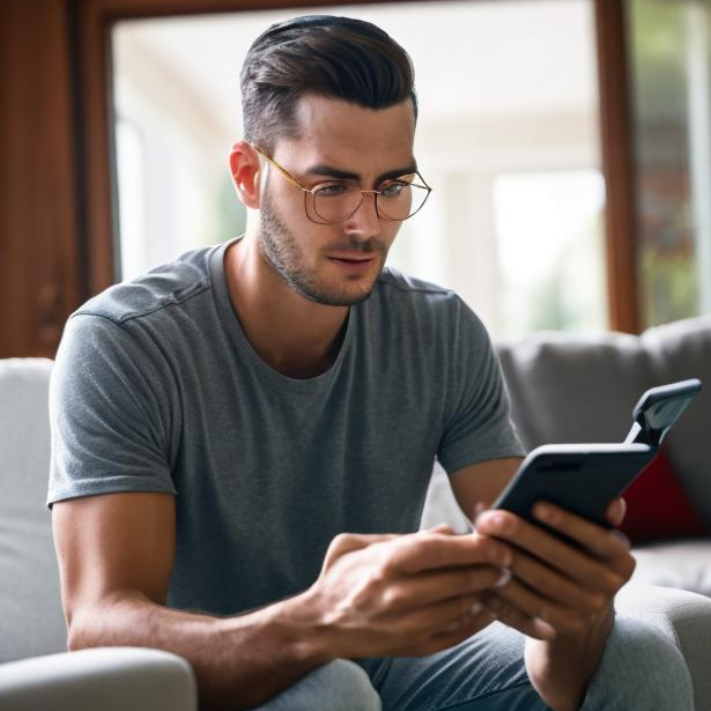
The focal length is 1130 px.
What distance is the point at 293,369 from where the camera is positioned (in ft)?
5.18

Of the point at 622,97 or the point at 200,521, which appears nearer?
the point at 200,521

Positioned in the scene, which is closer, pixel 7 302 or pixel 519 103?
pixel 7 302

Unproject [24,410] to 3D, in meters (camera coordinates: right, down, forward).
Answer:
(-0.53, 0.09, 1.82)

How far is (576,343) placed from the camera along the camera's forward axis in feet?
9.00

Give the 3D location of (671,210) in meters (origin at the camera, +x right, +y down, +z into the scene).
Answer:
(1.05, -0.48, 3.75)

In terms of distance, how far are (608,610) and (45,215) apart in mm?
2901

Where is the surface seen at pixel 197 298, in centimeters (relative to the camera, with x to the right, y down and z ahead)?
(-21, -8, 151)

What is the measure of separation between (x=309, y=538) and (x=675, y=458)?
4.68ft

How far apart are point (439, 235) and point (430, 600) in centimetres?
862

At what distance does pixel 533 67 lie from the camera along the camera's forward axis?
7556mm

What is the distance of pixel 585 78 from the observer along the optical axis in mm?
7773

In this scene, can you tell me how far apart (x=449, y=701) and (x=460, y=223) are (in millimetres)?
8309

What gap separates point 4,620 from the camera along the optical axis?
1729 mm

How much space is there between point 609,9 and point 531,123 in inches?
199

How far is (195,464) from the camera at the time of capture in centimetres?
143

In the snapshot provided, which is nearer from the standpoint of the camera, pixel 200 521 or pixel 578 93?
pixel 200 521

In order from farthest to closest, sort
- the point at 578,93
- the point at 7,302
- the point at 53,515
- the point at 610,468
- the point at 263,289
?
the point at 578,93 → the point at 7,302 → the point at 263,289 → the point at 53,515 → the point at 610,468

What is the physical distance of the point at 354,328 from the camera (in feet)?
5.30

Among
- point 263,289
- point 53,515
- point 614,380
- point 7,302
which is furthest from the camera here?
point 7,302

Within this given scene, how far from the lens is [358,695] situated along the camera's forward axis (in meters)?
1.10

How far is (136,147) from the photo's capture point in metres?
7.33

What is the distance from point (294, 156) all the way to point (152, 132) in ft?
19.8
